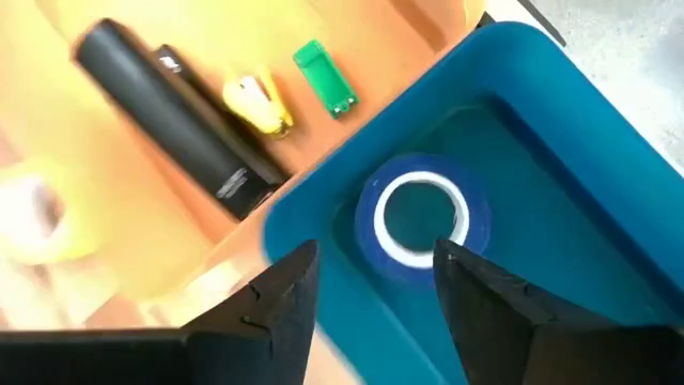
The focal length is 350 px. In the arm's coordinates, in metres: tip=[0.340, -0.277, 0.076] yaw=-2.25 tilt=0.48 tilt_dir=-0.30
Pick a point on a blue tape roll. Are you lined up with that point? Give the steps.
Blue tape roll: at (422, 219)
Where the gripper would land: (391, 242)
Error right in the picture ≈ 0.015 m
Error up in the picture ≈ 0.011 m
Picture right, in the arm's axes = (cos(yaw), sin(yaw)) = (cos(-2.25), sin(-2.25)) = (-0.628, -0.778)
Picture up, in the arm's axes = (-sin(yaw), cos(yaw)) = (0.778, -0.628)
Move = error right * picture right + error up * picture up = 0.015 * (-0.628, -0.778) + 0.011 * (0.778, -0.628) = (-0.001, -0.019) m
Target = tip + move = (0.340, -0.277) + (-0.001, -0.019) = (0.339, -0.296) m
Length of the move = sqrt((-0.001)^2 + (-0.019)^2) = 0.019 m
Lined up (within 0.02 m)? 0.019 < 0.02, so yes
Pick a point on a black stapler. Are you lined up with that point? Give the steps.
Black stapler: at (171, 118)
Where the gripper would land: (391, 242)
Error right in the picture ≈ -0.094 m
Error up in the picture ≈ 0.055 m
Picture right, in the arm's axes = (cos(yaw), sin(yaw)) = (cos(-2.25), sin(-2.25)) = (-0.628, -0.778)
Picture up, in the arm's axes = (-sin(yaw), cos(yaw)) = (0.778, -0.628)
Move = error right * picture right + error up * picture up = -0.094 * (-0.628, -0.778) + 0.055 * (0.778, -0.628) = (0.102, 0.039) m
Target = tip + move = (0.340, -0.277) + (0.102, 0.039) = (0.442, -0.238) m
Length of the move = sqrt(0.102^2 + 0.039^2) = 0.109 m
Lined up (within 0.02 m)? 0.109 >= 0.02, so no
